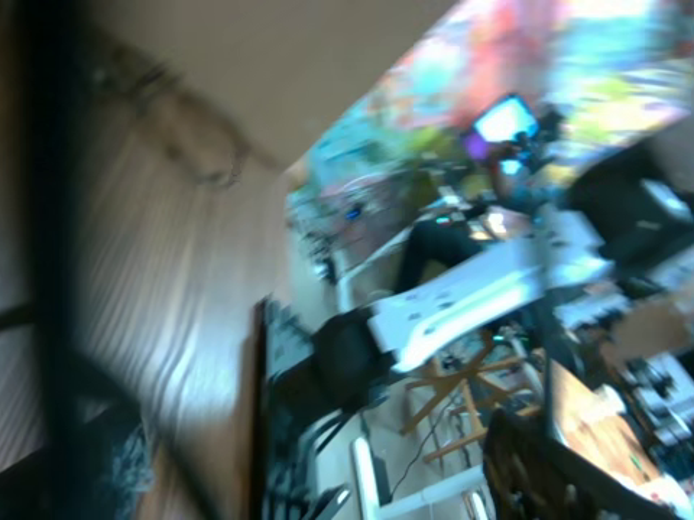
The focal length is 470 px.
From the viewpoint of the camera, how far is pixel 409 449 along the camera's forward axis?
7.544ft

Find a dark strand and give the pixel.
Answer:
(48, 217)

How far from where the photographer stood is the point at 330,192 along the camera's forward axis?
2.75 metres

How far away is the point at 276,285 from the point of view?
0.67m

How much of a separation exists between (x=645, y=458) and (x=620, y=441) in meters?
0.19

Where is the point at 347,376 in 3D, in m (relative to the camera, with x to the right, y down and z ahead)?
(0.000, 0.106, 0.427)

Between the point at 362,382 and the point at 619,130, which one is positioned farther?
the point at 619,130

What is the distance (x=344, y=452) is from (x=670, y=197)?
70.79 inches

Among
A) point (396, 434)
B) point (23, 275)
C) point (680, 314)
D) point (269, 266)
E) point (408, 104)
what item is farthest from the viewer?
point (680, 314)

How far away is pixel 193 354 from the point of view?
1.543 ft

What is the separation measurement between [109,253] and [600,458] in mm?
1652

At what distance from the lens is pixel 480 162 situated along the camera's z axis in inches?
105.85

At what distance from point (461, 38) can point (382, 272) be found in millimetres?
1245

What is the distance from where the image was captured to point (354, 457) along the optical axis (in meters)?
1.94

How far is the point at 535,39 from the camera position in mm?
2315

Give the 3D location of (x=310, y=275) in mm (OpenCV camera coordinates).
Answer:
(-204, 83, 2558)

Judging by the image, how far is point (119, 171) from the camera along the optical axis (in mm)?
540

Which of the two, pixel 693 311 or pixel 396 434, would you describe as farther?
pixel 693 311
